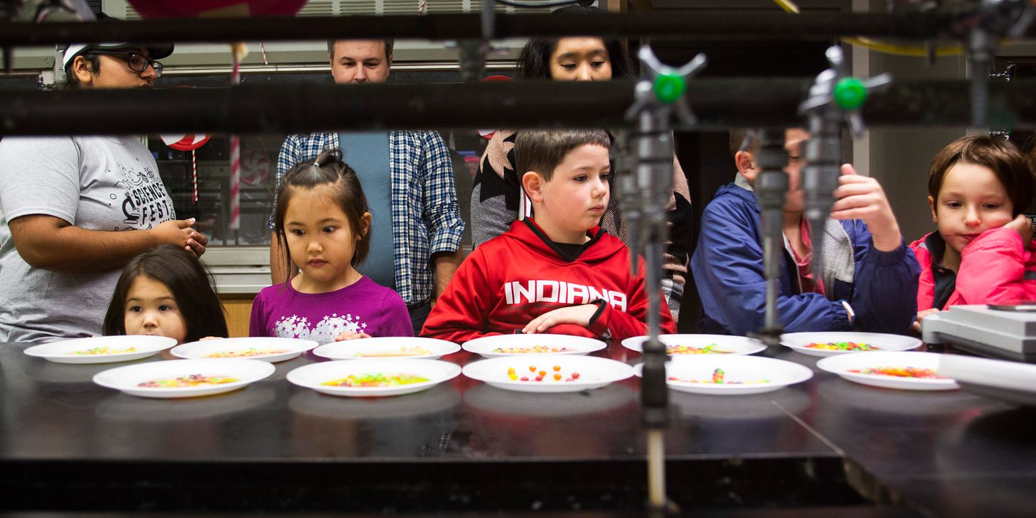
How far is the white plate at pixel 183,369 from me, looking through this camera in cm?

Close to 125 centimeters.

How much is the width of the blue jacket sleeve at pixel 747,278 in cm?

roughly 17 centimeters

Need depth of the white cap from the camera. I need it in cm.

The white cap sits about 188 centimeters away.

Give the true size of the eyeglasses along its longest axis. I need it in cm.

That's around 14 centimeters.

So how long's the white plate at pixel 183,369 in cm?

Best guess, 22 centimeters.

